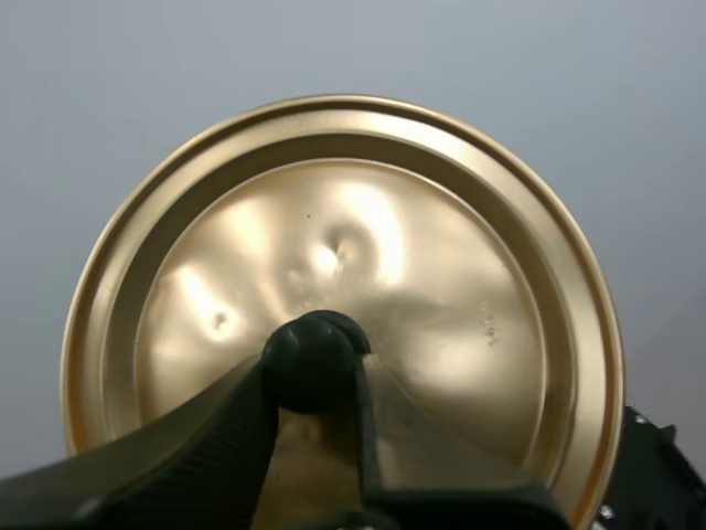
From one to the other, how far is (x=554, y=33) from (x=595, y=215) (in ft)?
0.594

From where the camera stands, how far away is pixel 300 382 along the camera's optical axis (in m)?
0.117

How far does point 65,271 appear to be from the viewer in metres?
0.398

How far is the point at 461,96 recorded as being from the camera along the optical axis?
16.39 inches

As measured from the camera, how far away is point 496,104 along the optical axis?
0.418 m

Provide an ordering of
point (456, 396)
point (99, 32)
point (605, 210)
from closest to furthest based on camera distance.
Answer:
point (456, 396)
point (99, 32)
point (605, 210)

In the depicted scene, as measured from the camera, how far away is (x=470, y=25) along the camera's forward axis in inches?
15.58

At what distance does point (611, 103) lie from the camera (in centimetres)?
42.0

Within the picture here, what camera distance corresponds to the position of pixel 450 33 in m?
0.398

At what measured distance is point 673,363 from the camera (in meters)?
0.481

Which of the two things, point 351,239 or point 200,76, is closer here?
point 351,239

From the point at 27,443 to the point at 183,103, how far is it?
15.42 inches

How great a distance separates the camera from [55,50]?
37.9cm

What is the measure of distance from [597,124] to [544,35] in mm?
102

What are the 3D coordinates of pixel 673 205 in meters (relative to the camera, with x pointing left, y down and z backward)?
(-0.321, -0.060, -0.436)

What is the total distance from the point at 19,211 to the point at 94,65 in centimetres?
15.0

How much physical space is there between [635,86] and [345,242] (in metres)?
0.415

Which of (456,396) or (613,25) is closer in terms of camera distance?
(456,396)

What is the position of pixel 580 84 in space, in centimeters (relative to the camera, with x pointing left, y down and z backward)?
(-21.5, -17.5, -41.5)

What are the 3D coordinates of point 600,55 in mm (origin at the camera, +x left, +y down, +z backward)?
(-230, -200, -407)

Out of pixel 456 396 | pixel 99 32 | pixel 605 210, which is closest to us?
pixel 456 396

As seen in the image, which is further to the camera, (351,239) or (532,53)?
(532,53)

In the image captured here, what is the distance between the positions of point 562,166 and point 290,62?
285mm
